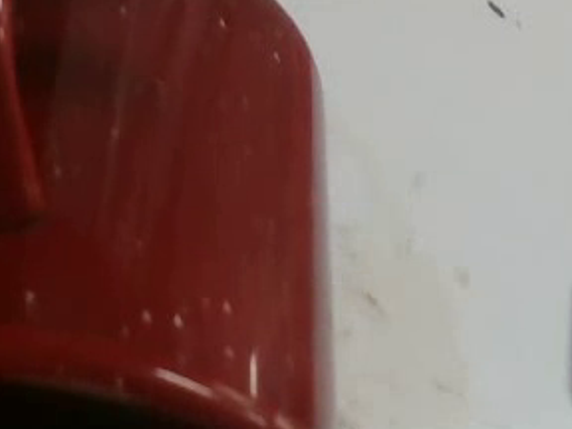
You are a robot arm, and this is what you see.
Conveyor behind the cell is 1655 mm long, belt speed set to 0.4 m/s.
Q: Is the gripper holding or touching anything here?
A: I can't make out a clear grip on anything in this view.
Q: Which one is closer up, pixel x=62, y=181 or pixel x=505, y=334?
A: Pixel x=62, y=181 is closest.
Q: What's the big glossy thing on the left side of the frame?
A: A shiny dark red object with a rounded corner
Q: Would you say the spot at x=110, y=241 is behind pixel x=221, y=46, depth-wise, from the camera's view? Return a boolean.
A: false
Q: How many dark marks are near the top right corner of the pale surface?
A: There is one obvious dark mark up there.
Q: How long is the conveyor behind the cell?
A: The conveyor is 1655 mm long.
